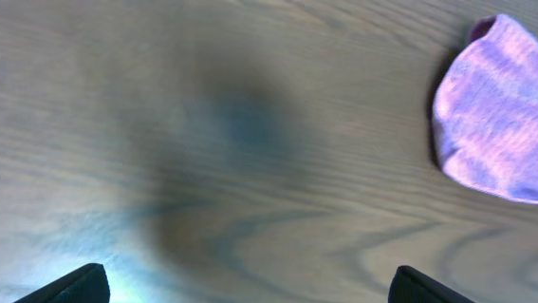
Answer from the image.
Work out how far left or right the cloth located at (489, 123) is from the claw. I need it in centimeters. 23.8 cm right
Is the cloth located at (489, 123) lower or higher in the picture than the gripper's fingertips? higher
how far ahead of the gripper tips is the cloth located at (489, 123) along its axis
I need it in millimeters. 219 mm
